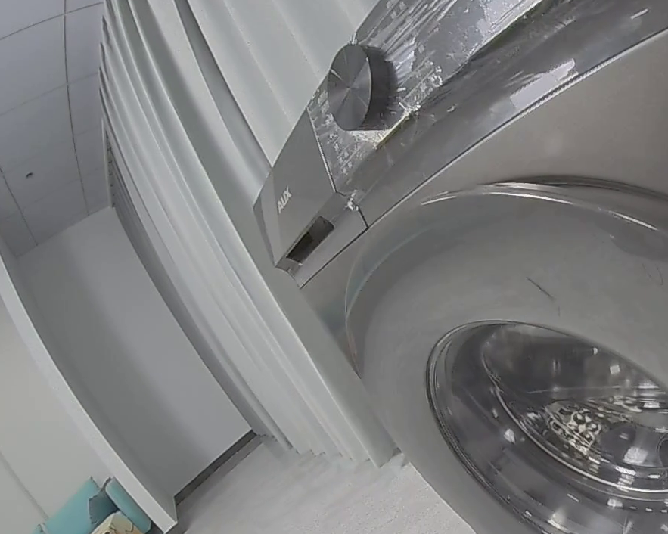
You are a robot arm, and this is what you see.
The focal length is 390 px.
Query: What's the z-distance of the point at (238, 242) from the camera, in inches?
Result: 58.3 inches.
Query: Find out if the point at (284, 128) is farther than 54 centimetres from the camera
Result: Yes.
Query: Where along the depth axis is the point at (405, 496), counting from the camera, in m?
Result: 1.242 metres.
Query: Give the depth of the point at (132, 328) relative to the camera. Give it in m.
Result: 3.343 metres.
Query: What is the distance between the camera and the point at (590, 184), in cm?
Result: 18.3 centimetres.
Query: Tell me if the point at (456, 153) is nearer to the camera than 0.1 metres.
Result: No.
